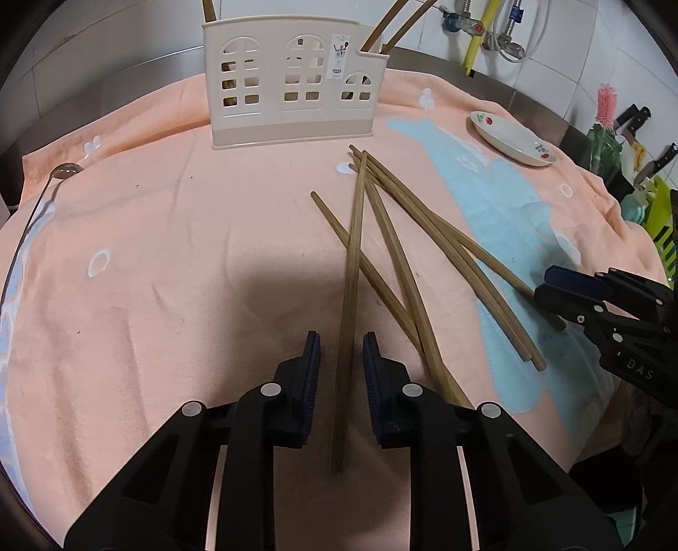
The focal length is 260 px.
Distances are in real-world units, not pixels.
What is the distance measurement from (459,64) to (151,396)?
629 mm

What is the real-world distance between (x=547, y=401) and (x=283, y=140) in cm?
33.1

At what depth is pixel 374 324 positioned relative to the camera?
13.8cm

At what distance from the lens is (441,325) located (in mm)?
143

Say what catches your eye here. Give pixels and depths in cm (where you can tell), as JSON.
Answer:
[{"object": "peach towel", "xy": [168, 237], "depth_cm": 15.4}, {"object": "long-handled ladle", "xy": [37, 202]}, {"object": "cream utensil holder", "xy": [293, 85], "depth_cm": 20.4}]

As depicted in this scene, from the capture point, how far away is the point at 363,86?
0.230 metres

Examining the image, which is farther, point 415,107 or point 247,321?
point 415,107

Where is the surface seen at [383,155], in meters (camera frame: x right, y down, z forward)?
(0.045, -0.127, 0.259)

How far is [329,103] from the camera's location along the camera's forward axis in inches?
9.23

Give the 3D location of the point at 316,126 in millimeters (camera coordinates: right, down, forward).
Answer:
(-27, -161, 251)

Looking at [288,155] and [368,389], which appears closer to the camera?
[368,389]

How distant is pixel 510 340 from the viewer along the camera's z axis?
0.142 meters

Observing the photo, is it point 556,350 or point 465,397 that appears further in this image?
point 556,350

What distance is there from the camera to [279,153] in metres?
0.235

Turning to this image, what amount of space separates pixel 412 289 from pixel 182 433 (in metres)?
0.136

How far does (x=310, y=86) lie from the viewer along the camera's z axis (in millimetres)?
210

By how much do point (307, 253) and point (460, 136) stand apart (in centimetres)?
36.0

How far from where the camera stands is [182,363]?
0.109m
